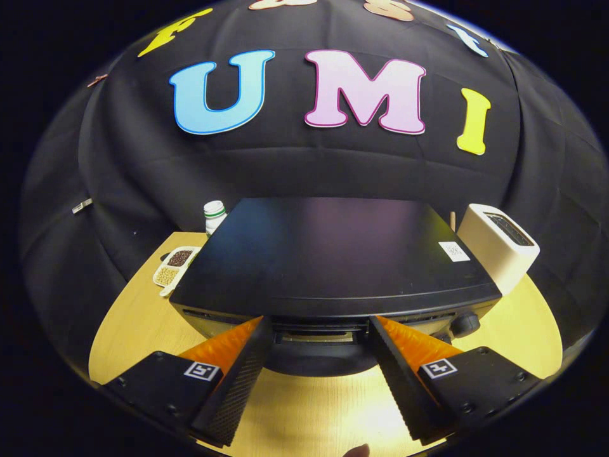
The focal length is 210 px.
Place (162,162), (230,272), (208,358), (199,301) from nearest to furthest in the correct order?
(208,358) < (199,301) < (230,272) < (162,162)

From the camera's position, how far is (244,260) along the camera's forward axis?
19.8cm

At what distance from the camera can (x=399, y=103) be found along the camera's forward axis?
43.9cm

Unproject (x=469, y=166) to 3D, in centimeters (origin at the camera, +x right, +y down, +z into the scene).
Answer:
(57.4, -26.4, 53.5)

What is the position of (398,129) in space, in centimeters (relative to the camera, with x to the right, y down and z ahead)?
(26.1, -33.0, 49.0)

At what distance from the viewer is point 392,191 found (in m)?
0.608

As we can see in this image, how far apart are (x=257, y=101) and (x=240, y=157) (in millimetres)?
190

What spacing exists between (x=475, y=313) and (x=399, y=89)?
2.042ft

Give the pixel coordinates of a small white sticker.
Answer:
[454, 251]

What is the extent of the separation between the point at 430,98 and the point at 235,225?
655mm

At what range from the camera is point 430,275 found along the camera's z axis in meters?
0.166

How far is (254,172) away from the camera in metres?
0.584

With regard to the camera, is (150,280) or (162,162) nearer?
(150,280)

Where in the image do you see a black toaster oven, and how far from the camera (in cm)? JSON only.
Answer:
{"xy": [330, 253], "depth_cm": 20.3}

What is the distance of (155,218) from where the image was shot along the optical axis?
0.654m

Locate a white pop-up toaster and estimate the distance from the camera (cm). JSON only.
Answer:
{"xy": [498, 244], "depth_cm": 27.0}

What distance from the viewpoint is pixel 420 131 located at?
1.589 ft

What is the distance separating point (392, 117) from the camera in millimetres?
468

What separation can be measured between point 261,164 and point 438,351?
0.604m

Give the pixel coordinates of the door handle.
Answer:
[321,360]

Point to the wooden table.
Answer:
(127, 329)

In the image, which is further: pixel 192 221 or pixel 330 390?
pixel 192 221

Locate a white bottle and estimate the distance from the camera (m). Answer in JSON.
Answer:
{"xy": [214, 214], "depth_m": 0.392}
